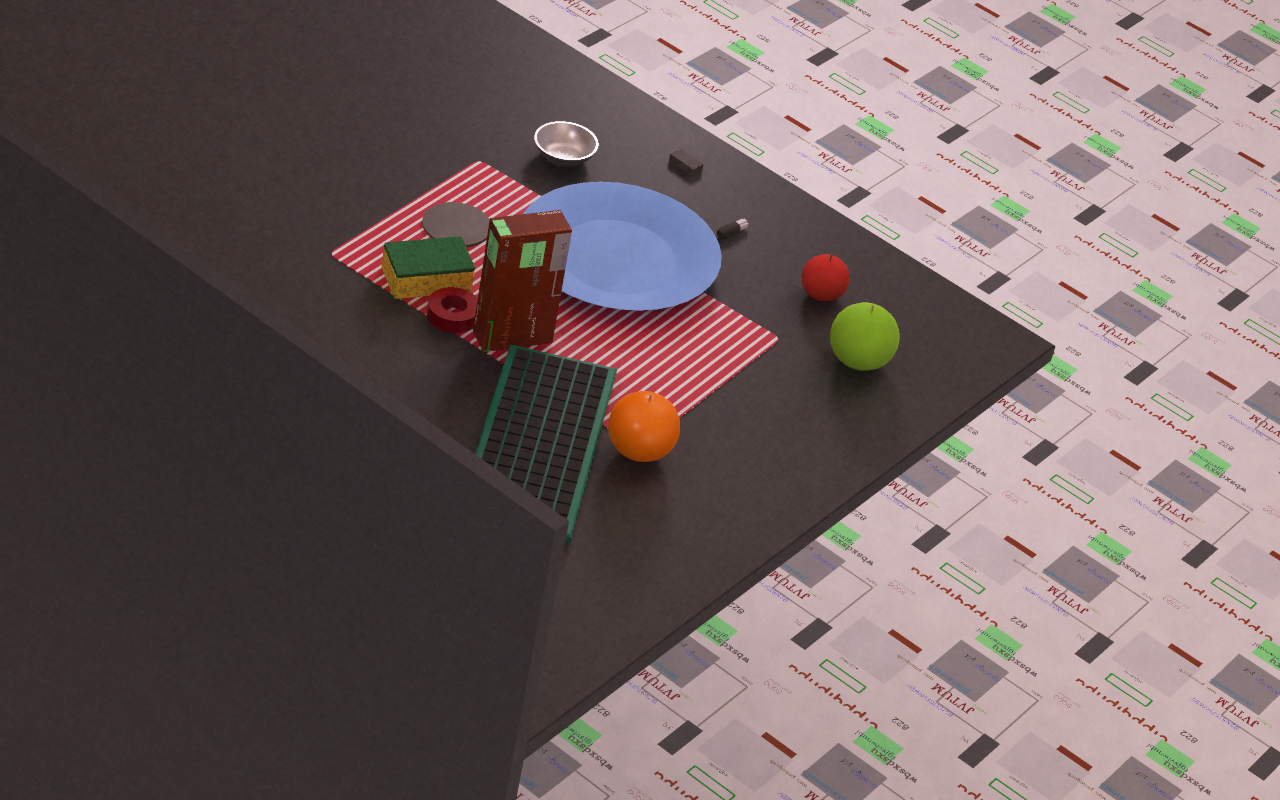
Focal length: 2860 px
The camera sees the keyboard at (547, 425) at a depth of 3.28 m.
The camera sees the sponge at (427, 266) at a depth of 3.43 m.
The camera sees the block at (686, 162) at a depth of 3.72 m.
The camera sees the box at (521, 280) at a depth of 3.33 m.
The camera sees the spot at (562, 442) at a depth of 3.26 m.
